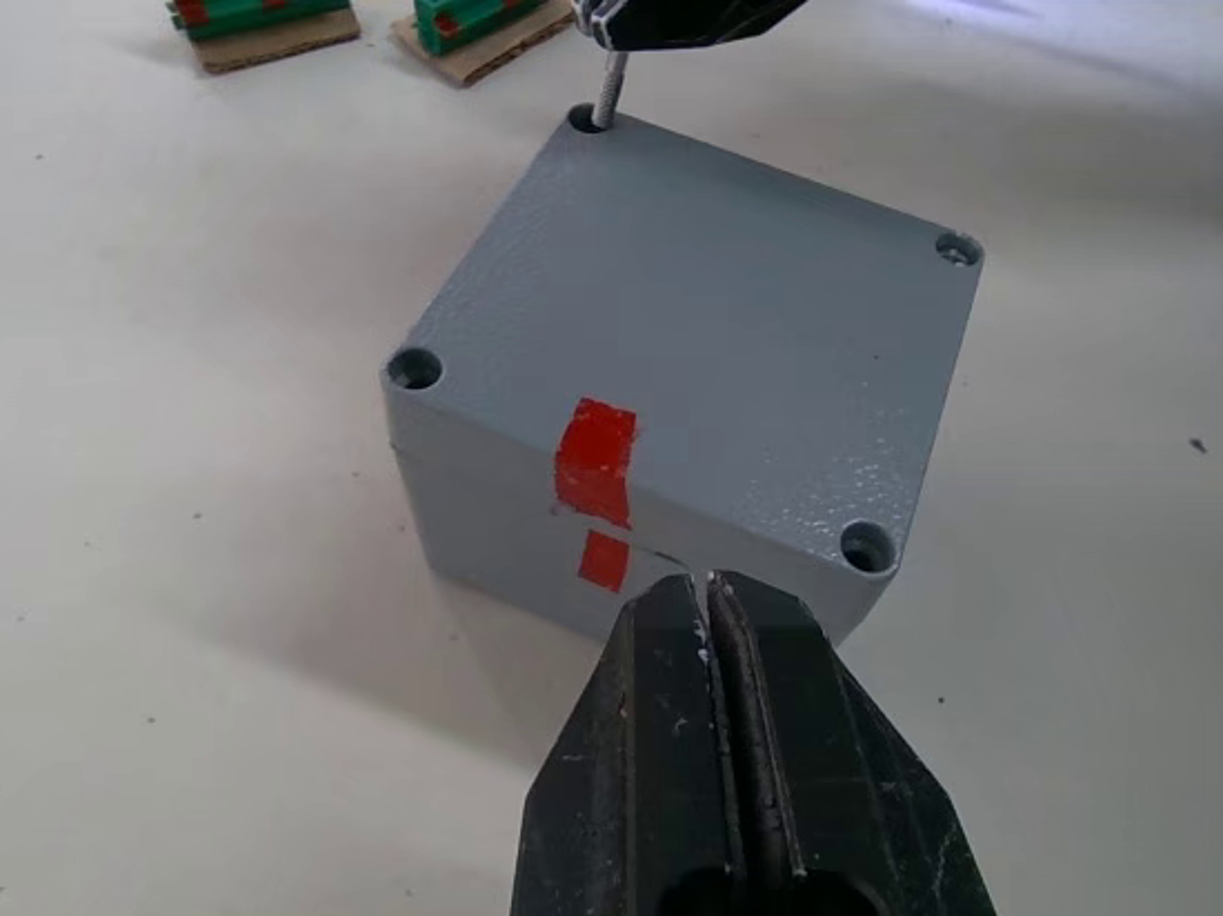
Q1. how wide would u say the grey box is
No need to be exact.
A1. The breadth of the grey box is about 3 inches.

